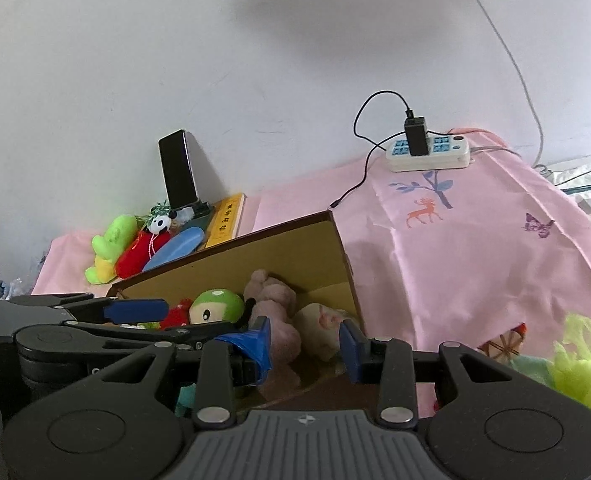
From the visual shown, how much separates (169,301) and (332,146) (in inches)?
18.24

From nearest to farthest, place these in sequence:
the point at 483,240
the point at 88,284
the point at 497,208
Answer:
the point at 483,240, the point at 497,208, the point at 88,284

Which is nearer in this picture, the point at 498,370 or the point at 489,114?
the point at 498,370

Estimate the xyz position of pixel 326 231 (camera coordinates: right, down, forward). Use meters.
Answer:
(0.036, -0.010, 0.361)

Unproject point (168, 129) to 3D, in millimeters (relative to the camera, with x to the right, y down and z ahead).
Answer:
(-282, -246, 622)

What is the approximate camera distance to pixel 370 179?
0.595m

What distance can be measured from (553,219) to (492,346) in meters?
0.250

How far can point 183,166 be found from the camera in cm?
62.3

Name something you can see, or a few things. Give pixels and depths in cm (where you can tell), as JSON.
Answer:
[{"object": "mauve plush animal", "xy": [275, 305], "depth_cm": 29.7}, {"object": "open cardboard box", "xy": [333, 243]}, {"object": "green plush doll", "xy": [219, 304], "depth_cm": 34.5}, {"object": "green-yellow plush", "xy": [589, 377]}, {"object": "power strip", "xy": [433, 155], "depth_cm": 53.3}]

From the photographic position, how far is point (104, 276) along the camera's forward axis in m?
0.618

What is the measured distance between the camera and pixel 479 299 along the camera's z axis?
1.001 ft

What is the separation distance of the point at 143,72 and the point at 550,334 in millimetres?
807

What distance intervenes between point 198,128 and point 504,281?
24.73 inches

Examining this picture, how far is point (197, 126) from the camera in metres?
0.623

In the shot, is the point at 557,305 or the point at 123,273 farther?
the point at 123,273

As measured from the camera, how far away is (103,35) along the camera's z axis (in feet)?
1.560

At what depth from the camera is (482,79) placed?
550 mm

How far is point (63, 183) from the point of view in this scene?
0.669 meters
